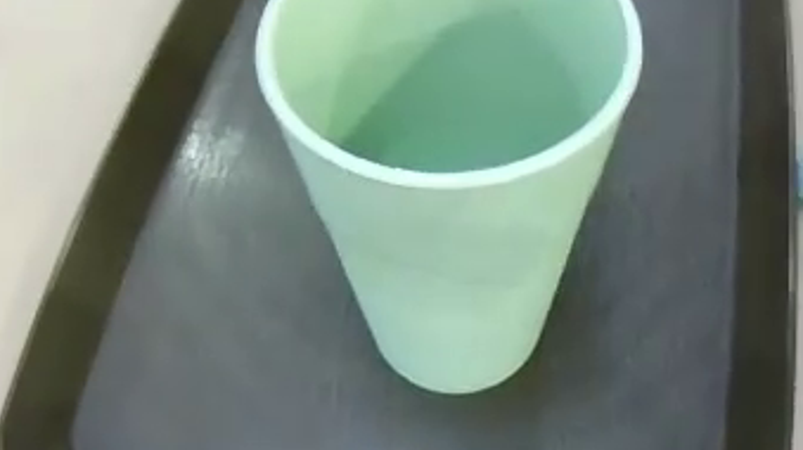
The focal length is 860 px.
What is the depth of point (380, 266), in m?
0.217
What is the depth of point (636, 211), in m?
0.346
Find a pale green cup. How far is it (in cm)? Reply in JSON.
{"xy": [448, 53], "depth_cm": 23.6}
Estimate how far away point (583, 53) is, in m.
0.211
